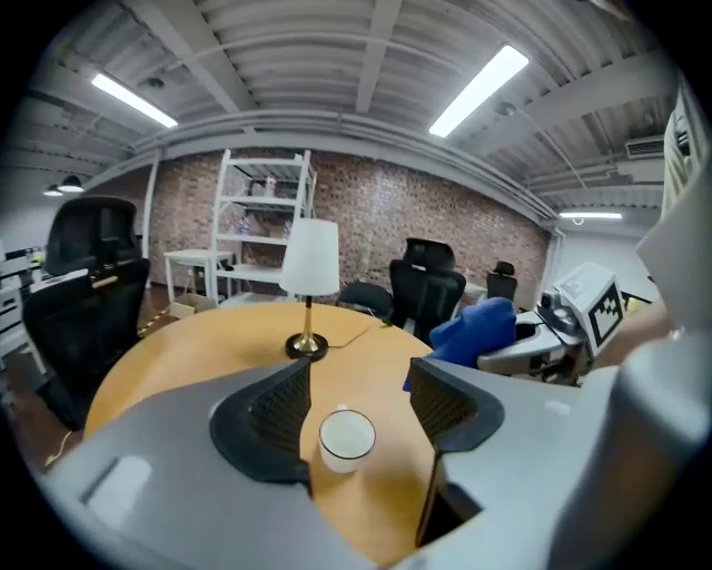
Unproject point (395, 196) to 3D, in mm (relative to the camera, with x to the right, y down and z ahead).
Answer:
(533, -1208, 2255)

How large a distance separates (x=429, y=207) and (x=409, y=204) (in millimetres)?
338

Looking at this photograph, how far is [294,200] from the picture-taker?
60.88 inches

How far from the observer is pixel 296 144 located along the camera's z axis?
6.147 feet

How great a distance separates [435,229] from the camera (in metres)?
2.434

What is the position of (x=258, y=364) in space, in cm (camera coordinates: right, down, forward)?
(-26.3, 22.3, 37.9)

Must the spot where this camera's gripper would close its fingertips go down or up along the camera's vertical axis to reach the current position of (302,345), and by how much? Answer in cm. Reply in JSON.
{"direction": "down", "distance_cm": 13.4}

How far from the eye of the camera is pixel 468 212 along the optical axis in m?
2.439

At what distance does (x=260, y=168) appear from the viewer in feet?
5.184

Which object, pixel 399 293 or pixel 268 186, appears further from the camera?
pixel 268 186

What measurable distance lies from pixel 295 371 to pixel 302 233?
0.348 metres

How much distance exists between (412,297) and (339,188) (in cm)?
186.1

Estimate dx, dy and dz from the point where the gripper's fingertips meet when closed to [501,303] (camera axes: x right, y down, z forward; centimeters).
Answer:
(16.8, -2.5, 6.1)

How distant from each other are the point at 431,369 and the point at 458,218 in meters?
3.052

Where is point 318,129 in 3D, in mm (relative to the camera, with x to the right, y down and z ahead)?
(-512, -1939, 1711)

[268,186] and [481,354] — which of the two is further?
[268,186]

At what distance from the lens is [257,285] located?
2237mm

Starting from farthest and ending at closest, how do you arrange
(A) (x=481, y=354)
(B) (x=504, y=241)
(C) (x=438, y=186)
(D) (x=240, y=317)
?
(B) (x=504, y=241), (C) (x=438, y=186), (D) (x=240, y=317), (A) (x=481, y=354)

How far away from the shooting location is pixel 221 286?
83.57 inches

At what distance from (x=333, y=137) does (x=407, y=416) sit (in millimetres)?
2821

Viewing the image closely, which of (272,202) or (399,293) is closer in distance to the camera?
(399,293)

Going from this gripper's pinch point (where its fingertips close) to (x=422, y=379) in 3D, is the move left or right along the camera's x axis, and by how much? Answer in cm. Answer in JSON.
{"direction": "right", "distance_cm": 2.5}

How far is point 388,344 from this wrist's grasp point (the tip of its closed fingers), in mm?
519

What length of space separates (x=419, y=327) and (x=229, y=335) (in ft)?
3.217

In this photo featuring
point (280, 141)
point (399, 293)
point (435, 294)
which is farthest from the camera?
point (280, 141)

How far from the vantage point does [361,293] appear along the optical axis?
1.263 m

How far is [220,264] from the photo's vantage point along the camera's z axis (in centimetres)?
189.1
